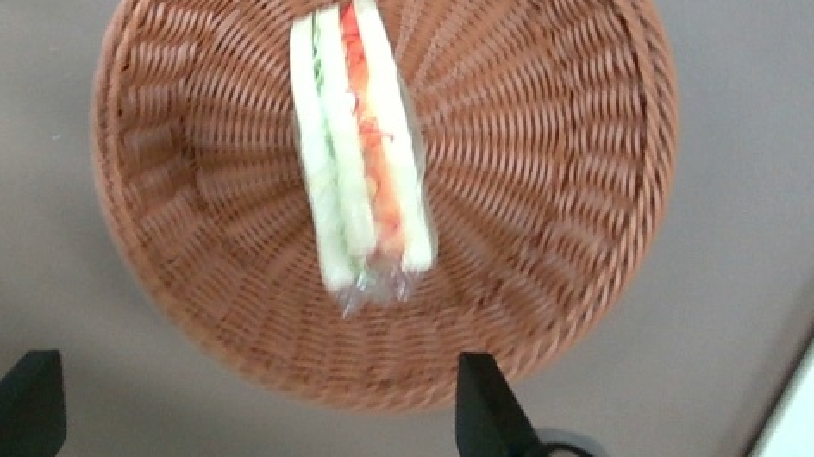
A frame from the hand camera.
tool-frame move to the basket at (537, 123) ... 135 mm right / 32 mm up / 209 mm forward
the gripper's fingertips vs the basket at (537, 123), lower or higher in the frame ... lower
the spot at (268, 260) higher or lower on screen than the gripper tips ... higher
